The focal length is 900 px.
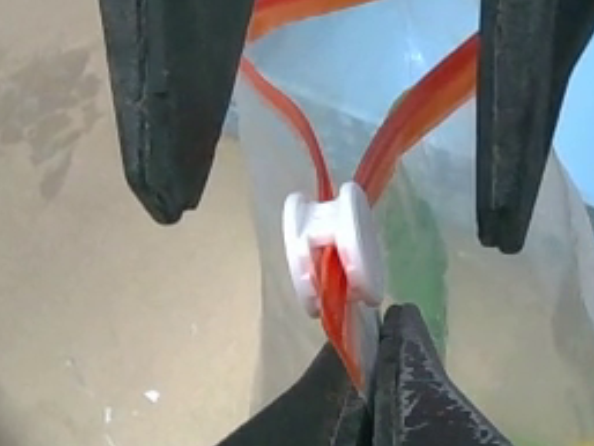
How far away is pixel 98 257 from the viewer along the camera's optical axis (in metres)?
0.496

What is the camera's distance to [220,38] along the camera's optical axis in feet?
0.408

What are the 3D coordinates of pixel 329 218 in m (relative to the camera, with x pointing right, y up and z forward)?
(0.004, 0.001, 0.110)

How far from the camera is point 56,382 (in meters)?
0.460

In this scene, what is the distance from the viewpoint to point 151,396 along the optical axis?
1.465ft

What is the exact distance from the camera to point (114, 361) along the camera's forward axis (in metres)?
0.460

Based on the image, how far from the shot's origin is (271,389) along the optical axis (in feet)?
1.428

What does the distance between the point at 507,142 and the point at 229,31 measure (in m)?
0.048

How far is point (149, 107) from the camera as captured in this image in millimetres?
110

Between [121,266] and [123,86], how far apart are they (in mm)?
388

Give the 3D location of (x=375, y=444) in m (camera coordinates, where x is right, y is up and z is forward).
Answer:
(0.009, -0.023, 0.096)

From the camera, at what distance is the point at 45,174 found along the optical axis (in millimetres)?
535

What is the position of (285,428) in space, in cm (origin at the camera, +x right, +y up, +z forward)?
(-0.1, -2.1, 9.7)

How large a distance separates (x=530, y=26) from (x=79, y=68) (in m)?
0.515

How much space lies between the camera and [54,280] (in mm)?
493
